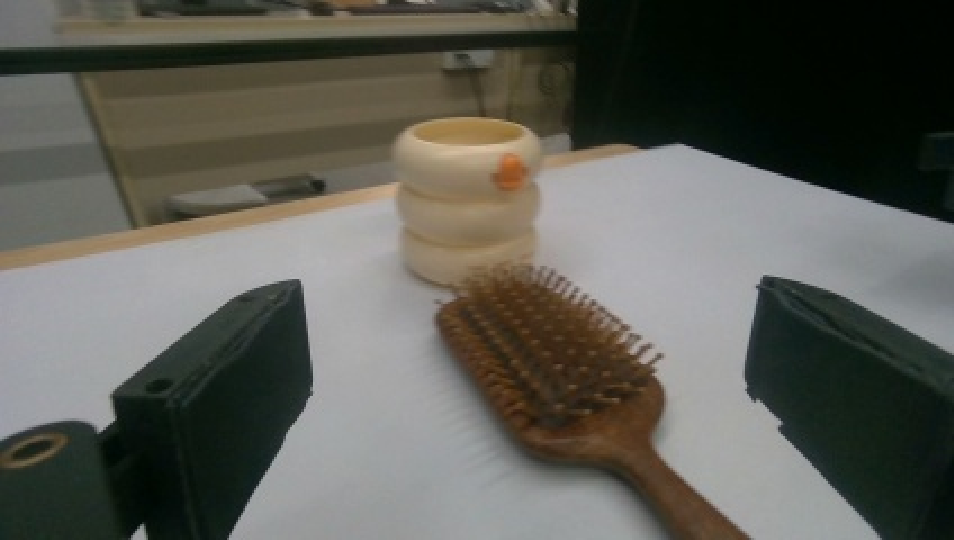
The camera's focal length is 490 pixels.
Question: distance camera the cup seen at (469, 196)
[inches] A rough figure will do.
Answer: About 12 inches.

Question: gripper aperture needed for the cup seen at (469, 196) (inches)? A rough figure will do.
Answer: Maybe 4 inches.

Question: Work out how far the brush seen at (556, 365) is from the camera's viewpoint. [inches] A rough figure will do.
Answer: Somewhere near 9 inches.

